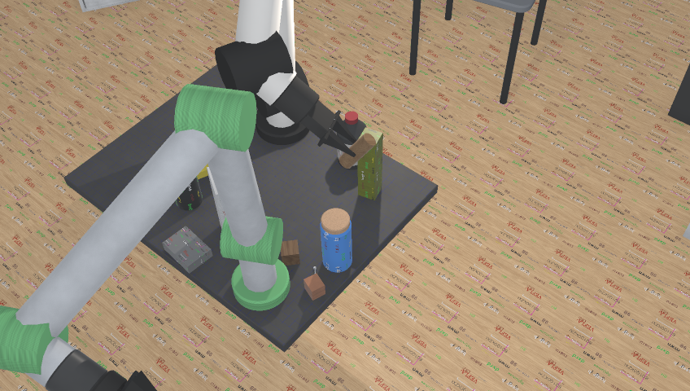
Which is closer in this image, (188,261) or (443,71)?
(188,261)

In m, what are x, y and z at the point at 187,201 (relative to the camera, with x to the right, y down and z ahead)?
(-0.352, 0.014, 1.724)

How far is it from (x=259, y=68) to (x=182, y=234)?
468 mm

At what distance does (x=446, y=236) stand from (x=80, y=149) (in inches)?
54.52

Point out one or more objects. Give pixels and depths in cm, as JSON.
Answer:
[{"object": "block", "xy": [290, 252], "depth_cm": 163.1}]

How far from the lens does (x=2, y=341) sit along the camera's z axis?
112.1 centimetres

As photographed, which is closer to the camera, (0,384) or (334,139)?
(334,139)

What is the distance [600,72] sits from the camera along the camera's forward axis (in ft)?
10.069

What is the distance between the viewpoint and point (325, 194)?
1.777 meters

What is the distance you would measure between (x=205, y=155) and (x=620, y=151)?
6.740ft

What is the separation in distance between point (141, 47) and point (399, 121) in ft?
3.767

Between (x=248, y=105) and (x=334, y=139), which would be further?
(x=334, y=139)

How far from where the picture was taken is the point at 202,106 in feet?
3.705

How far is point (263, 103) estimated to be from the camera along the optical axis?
1.781 metres

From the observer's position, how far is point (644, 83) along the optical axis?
302.6 cm

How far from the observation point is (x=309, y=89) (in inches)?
57.07

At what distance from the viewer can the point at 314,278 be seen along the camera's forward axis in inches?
62.73

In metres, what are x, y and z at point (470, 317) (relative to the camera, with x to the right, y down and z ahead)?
(0.389, 0.377, 2.390)
